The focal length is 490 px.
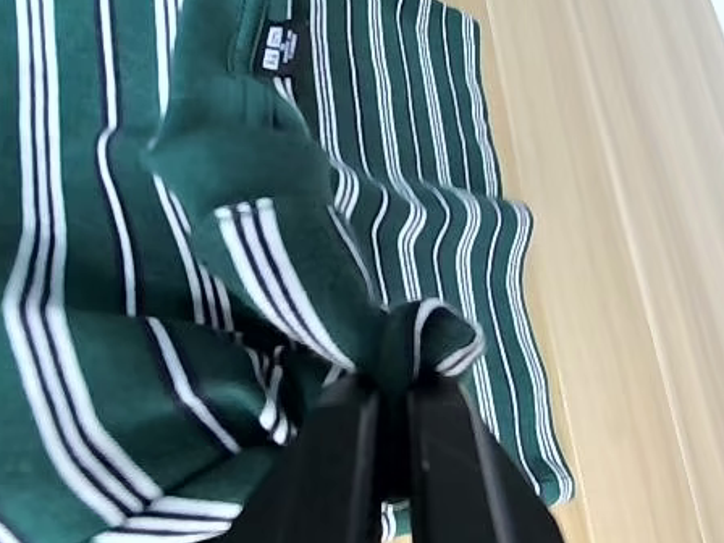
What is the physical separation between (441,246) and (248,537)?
223 mm

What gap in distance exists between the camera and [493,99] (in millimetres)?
359

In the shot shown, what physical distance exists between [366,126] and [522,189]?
0.128 m

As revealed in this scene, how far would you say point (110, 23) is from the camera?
18.8 cm

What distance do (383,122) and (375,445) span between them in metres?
0.237

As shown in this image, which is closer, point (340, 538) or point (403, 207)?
point (340, 538)

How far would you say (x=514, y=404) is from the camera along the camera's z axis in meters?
0.263

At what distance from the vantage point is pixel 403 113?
293 millimetres

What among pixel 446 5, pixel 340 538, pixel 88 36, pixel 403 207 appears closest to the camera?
pixel 340 538

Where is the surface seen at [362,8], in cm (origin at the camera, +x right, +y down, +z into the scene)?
(0.0, -14.5, 30.0)

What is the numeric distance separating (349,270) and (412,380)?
0.083ft

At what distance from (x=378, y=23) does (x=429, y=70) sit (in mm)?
40

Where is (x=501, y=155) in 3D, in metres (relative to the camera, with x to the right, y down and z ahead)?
(0.091, -0.074, 0.340)

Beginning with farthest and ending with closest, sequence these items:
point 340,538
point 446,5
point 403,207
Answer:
point 446,5 > point 403,207 > point 340,538

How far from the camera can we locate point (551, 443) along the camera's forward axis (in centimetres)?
27.2

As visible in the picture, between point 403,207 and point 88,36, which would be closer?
point 88,36

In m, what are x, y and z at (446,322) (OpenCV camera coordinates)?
(0.016, 0.010, 0.091)

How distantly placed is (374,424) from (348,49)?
252 millimetres

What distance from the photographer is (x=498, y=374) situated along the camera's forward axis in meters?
0.263

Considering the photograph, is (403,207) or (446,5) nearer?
(403,207)

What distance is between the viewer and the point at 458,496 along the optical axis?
58 millimetres

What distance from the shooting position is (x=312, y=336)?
88 millimetres

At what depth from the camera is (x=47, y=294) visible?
0.135 metres
